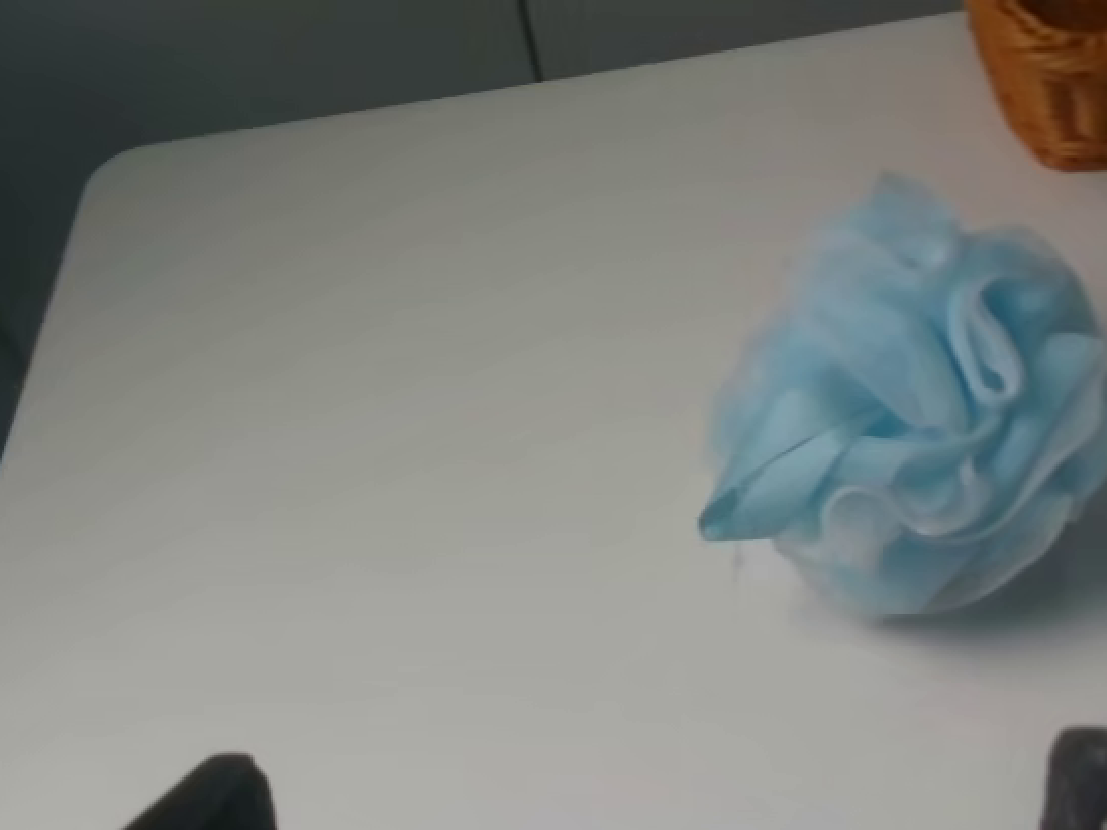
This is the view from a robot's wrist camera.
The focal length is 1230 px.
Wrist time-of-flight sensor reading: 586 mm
Q1. teleop here, will the blue bath pouf at pixel (922,455) fit between the pads at 20 centimeters open? Reply YES or NO.
A1. YES.

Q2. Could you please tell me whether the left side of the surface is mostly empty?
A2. Yes, the left side of the surface is mostly empty.

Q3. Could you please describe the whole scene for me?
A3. A pale tabletop with a rounded corner fills most of the view, and a ruffled light blue bath pouf sits on its right side. Part of an orange-brown object with a woven look shows in the top right corner, and the background beyond the table is dark grey. Two dark gripper fingertips are partly visible along the bottom edge.

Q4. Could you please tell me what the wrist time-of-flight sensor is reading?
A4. The wrist time-of-flight sensor is reading 586 mm.

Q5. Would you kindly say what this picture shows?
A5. The picture shows a light blue mesh bath pouf resting on a white tabletop, with part of an orange-brown woven-looking object at the upper right.

